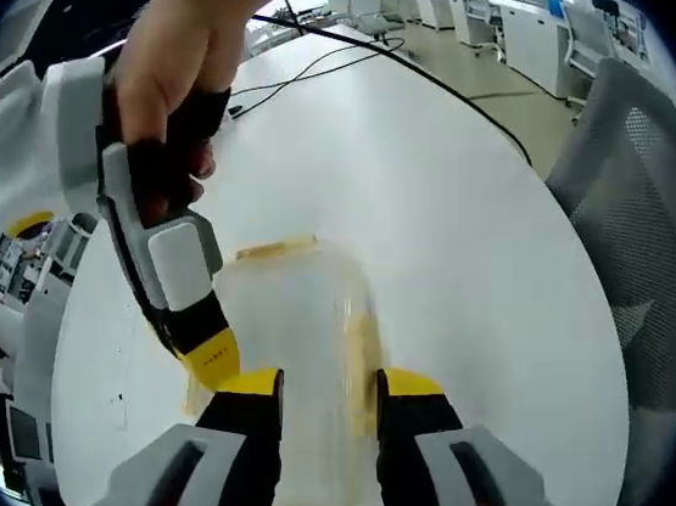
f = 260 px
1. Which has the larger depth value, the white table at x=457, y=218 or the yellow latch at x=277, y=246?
The yellow latch lies farther out.
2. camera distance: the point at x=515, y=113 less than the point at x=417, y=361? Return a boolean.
false
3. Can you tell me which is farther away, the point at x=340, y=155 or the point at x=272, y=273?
Farther: the point at x=340, y=155
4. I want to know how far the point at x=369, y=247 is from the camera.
That's 23.5 cm.
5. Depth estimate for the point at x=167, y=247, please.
7.5 cm.
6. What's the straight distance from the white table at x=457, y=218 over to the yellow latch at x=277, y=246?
~18.6 cm
